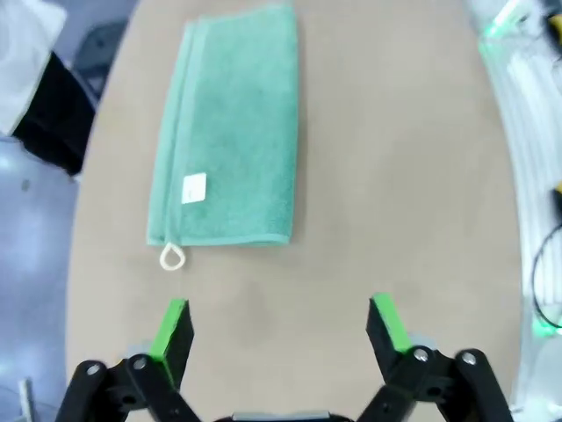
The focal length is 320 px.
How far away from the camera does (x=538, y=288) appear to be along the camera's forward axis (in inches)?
16.86

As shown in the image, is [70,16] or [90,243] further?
[70,16]

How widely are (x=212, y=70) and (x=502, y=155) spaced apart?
0.417 metres

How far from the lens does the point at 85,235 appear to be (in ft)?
1.247

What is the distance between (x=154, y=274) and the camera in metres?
0.358

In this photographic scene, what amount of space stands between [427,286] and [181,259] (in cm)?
28.3

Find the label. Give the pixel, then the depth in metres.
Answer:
(195, 187), 0.376 metres

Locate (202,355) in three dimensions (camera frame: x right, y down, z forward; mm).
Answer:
(-88, 158, 332)

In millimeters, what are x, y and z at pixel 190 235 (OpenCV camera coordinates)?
(-105, 22, 363)

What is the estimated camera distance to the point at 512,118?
500 mm

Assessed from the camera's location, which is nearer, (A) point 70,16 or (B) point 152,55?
(B) point 152,55

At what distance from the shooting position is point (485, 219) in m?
0.334

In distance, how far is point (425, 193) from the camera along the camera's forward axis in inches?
13.69

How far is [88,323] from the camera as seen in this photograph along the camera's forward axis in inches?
13.87

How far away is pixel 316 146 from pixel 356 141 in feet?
0.162

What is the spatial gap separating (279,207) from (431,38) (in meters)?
0.352

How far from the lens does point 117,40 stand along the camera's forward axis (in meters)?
1.061

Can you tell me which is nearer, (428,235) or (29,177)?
(428,235)
